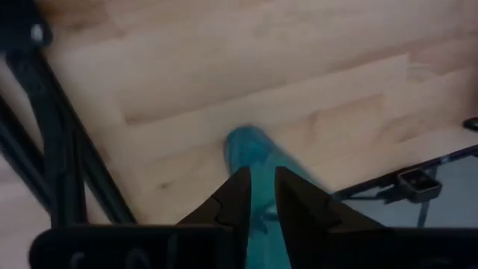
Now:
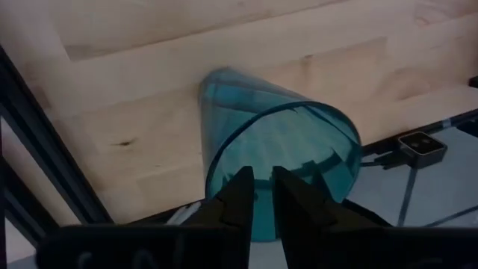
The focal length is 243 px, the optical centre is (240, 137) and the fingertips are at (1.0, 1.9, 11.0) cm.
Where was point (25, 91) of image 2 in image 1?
[92, 148]
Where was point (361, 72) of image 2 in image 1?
[362, 122]
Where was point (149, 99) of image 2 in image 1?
[184, 152]
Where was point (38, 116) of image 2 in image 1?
[101, 167]
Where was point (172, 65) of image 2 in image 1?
[204, 125]
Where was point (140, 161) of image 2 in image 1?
[175, 199]
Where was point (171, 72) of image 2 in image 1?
[203, 131]
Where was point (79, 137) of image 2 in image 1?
[129, 181]
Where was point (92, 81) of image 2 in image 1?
[143, 140]
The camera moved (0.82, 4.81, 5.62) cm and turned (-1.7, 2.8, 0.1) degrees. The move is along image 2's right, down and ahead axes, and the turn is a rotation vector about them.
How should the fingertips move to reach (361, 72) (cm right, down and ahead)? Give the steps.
Same point in image 1: (362, 122)
Lens distortion: small
Without the rotation = (362, 122) rotated by (1.7, -2.8, -0.1) degrees = (348, 115)
Shift in y = 115 - 72 = 43 px
Pixels from centre = 115 - 137 = -22 px
Depth = (focal length × move down - pixels from centre × move ahead) / shift = (243 × 4.81 - (-22) × 5.62) / 43 = (1168.83 - (-123.64)) / 43 = 1292.47 / 43 = 30.1 cm
Right of the camera ≈ 15.2 cm
Down from the camera ≈ -8.1 cm
From the fingertips = (right, down, depth) - fingertips = (15.2, -8.1, 30.1) - (1.0, 1.9, 11.0) = (14.2, -10.0, 19.1) cm
If I closed now, would that point be between the fingertips? no
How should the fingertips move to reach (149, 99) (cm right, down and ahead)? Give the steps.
Same point in image 1: (184, 152)
Lens distortion: small
Without the rotation = (184, 152) rotated by (1.7, -2.8, -0.1) degrees = (171, 145)
Shift in y = 145 - 99 = 46 px
Pixels from centre = 145 - 137 = 8 px
Depth = (focal length × move down - pixels from centre × move ahead) / shift = (243 × 4.81 - 8 × 5.62) / 46 = (1168.83 - 44.96) / 46 = 1123.87 / 46 = 24.4 cm
Right of the camera = (x - centre x) × depth / focal length = (149 - 240) × 24.4 / 243 = -9.1 cm
Down from the camera = (y - centre y) × depth / focal length = (99 - 137) × 24.4 / 243 = -3.8 cm
From the fingertips = (right, down, depth) - fingertips = (-9.1, -3.8, 24.4) - (1.0, 1.9, 11.0) = (-10.1, -5.7, 13.4) cm
If I closed now, would that point be between the fingertips? no
